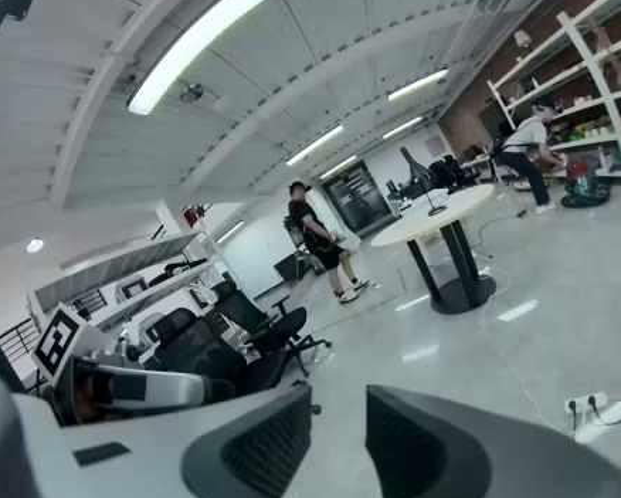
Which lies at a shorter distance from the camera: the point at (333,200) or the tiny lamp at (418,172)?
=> tiny lamp at (418,172)
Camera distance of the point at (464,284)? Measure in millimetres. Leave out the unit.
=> 1247
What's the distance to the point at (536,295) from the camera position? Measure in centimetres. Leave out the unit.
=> 90.4
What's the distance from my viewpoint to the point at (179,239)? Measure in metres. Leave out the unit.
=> 2.320
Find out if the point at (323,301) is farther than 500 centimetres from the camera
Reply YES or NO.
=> NO.
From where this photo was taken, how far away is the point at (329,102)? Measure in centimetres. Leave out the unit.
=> 341.8
